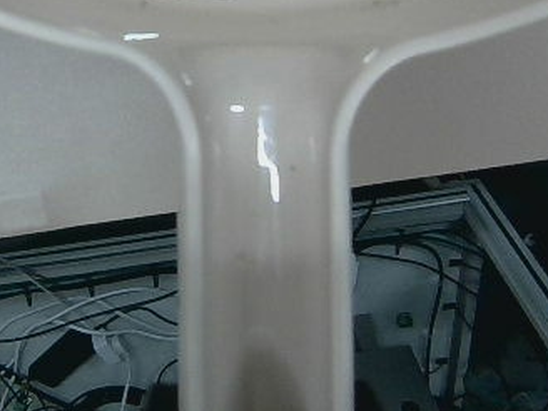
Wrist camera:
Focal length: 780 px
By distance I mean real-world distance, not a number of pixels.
Between the point at (x=289, y=167) and the point at (x=19, y=268), the distance is 122.0 cm.
Relative to the camera, the point at (x=39, y=171) sits at a depth of 44.1 cm.
As far as I can tell, the point at (x=30, y=89) is 41.0 cm from the camera.
Taking the point at (x=293, y=39) as the reference, the point at (x=19, y=268) is farther away by 112.6 cm.
Relative to the camera, the point at (x=373, y=65) sits at a depth of 15.2 cm.
